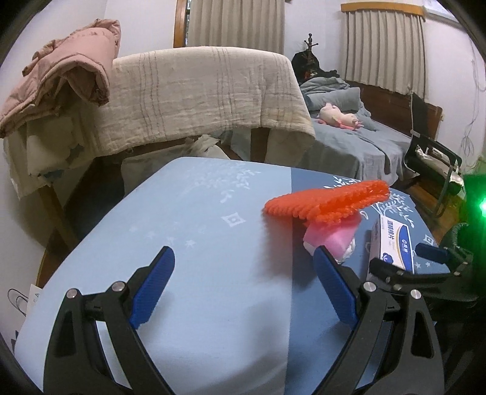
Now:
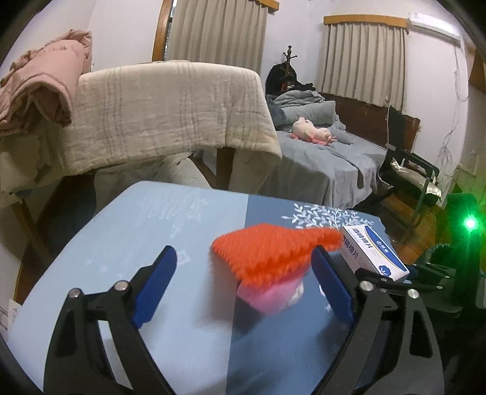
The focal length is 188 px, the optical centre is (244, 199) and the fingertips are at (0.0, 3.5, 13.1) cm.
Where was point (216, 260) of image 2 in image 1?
[271, 220]
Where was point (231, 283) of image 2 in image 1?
[287, 239]
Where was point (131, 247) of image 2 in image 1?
[179, 214]
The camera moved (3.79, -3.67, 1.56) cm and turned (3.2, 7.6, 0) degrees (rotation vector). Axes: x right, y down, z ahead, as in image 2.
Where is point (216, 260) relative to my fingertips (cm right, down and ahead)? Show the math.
Same point in image 1: (271, 220)
Lens distortion: small
Without the rotation = (271, 220) rotated by (-3.2, -7.6, 0) degrees = (246, 230)
Shift in x = 246 − 216 = 30 px
Pixels from centre = 246 − 244 = 2 px
Depth = (focal length × move right − pixels from centre × move ahead) / shift = (188 × 3.79 − 2 × 1.56) / 30 = (712.52 − 3.12) / 30 = 709.4 / 30 = 23.6 cm
Right of the camera ≈ -3.7 cm
Down from the camera ≈ 8.1 cm
Offset = (right, down, depth) − fingertips = (-3.7, 8.1, 23.6) − (0.0, 3.5, 13.1) = (-3.7, 4.6, 10.5) cm
Between the fingers? no
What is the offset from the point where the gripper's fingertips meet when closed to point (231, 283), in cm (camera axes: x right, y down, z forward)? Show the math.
Same point in image 1: (287, 239)
Lens distortion: too large to triangulate
Depth ≈ 20.6 cm
Right of the camera ≈ -1.5 cm
Down from the camera ≈ 9.9 cm
Offset = (right, down, depth) − fingertips = (-1.5, 9.9, 20.6) − (0.0, 3.5, 13.1) = (-1.5, 6.4, 7.5) cm
Between the fingers? no
